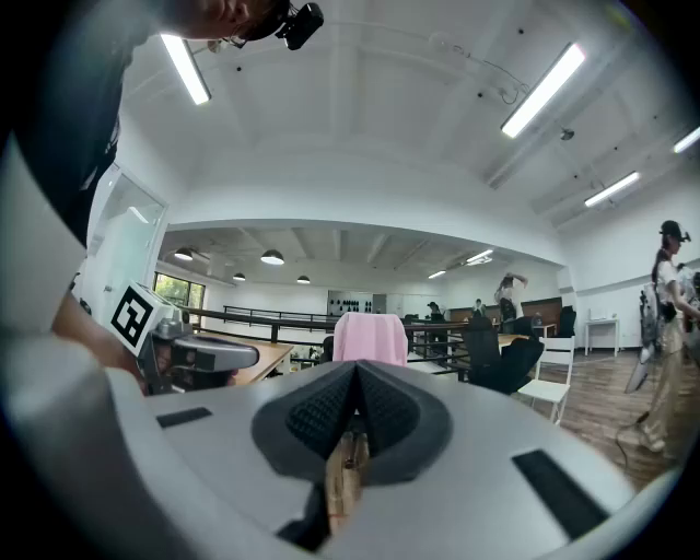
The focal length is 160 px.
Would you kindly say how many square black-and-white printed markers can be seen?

There is one square black-and-white marker visible.

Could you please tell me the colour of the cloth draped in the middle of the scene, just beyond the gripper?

The cloth is pink.

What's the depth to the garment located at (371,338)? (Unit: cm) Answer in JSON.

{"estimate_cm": 83}

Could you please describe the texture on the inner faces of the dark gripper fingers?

The inner faces have a textured pattern of small raised bumps.

